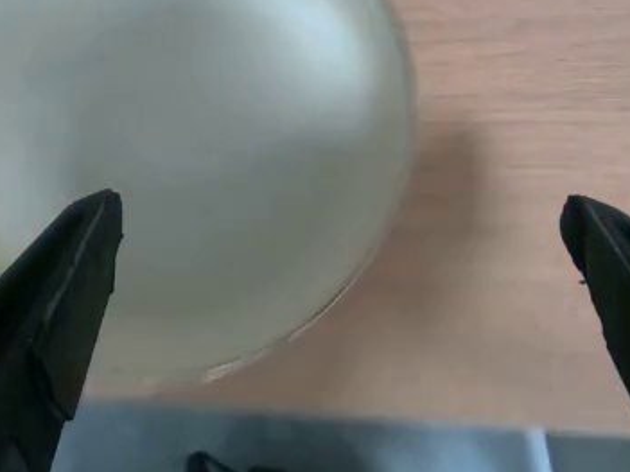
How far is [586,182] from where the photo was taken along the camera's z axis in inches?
6.84

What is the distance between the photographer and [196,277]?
0.18 meters

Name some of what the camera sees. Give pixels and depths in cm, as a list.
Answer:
- dish [162,137]: 18.7 cm

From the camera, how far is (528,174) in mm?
176

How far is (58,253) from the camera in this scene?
0.10 metres

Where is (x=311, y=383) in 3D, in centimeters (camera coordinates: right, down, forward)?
(-0.1, 4.1, 16.7)

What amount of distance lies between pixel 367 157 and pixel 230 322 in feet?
0.21

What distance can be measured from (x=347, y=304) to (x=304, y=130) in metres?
0.06

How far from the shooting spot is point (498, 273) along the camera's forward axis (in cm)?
16.9

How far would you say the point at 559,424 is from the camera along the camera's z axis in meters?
0.16

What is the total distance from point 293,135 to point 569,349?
0.10 metres

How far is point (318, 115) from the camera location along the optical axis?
18.5 centimetres

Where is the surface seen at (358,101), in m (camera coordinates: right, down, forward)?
(0.013, -0.042, 0.185)

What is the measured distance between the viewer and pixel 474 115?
18.1cm

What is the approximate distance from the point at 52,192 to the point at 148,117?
38mm
